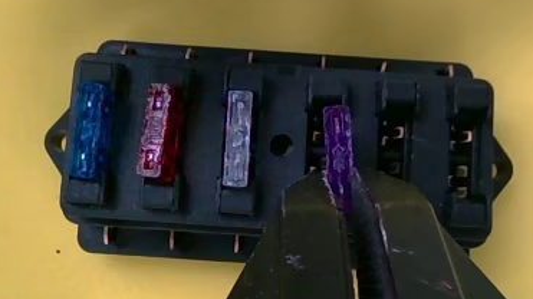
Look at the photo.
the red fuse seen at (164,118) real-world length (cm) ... 2.0
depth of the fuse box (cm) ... 12.2
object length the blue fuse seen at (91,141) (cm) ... 2.1
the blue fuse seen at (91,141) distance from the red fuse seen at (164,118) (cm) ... 1.6
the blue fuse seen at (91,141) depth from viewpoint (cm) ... 11.8
